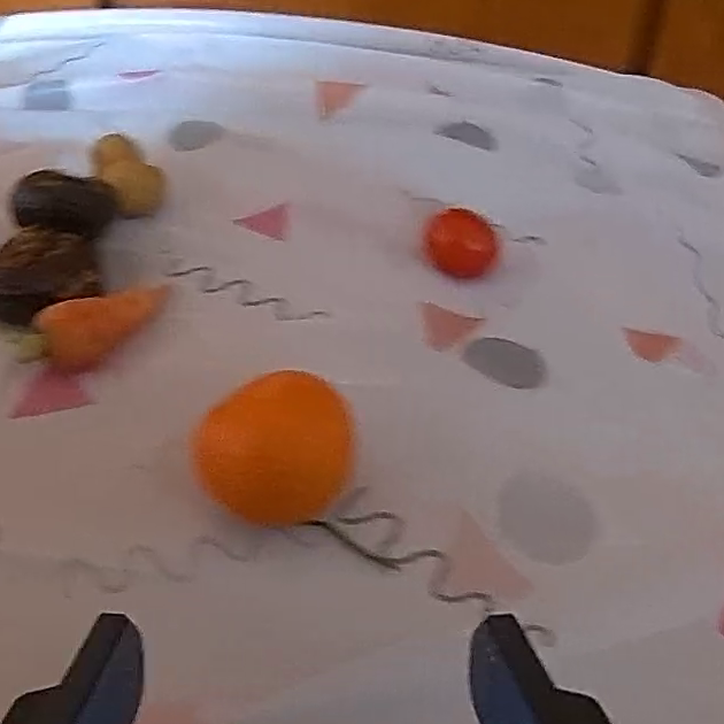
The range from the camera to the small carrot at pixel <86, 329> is 21.2 centimetres.
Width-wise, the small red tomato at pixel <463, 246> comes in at 2.9 centimetres.
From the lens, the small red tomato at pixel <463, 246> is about 26.1 centimetres away.
